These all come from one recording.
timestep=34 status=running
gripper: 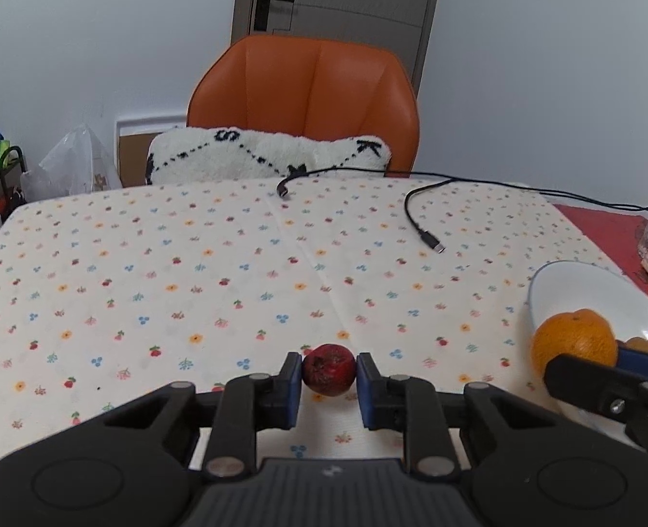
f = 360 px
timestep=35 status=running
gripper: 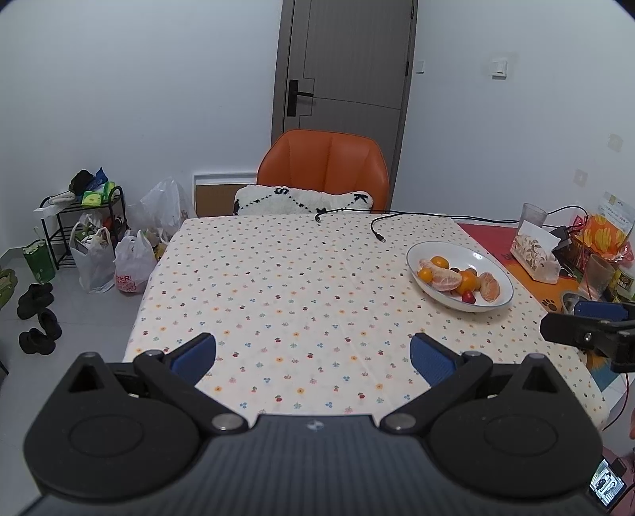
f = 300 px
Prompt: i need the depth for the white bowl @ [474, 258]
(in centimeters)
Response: 53.0 cm

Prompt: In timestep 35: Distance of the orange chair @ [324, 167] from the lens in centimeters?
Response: 107.0 cm

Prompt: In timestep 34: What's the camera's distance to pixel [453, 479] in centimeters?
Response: 5.5 cm

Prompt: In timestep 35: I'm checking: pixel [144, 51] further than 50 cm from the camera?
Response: yes

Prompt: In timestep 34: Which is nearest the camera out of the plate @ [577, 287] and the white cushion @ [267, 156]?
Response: the plate

